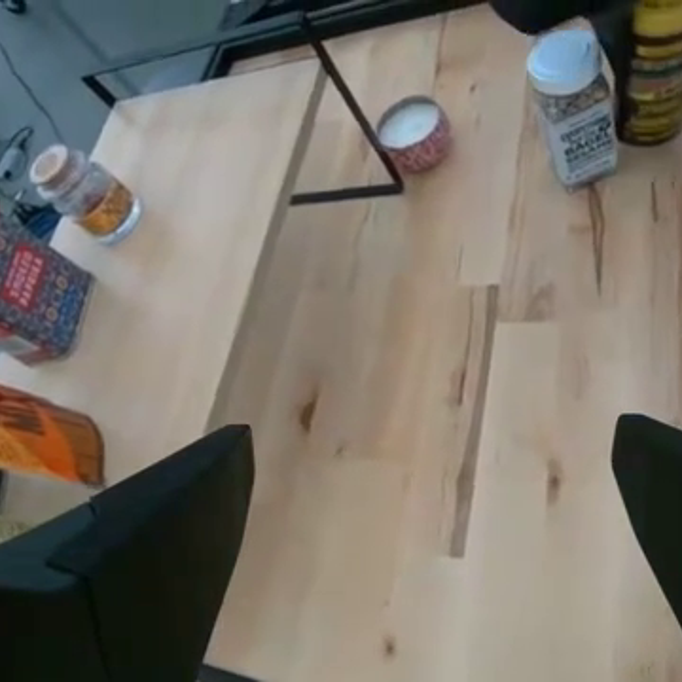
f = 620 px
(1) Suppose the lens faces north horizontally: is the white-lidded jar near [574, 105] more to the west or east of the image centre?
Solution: east
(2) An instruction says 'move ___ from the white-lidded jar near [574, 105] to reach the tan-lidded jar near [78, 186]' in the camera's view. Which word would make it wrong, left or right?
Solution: right
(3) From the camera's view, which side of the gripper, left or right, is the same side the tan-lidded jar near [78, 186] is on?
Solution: left
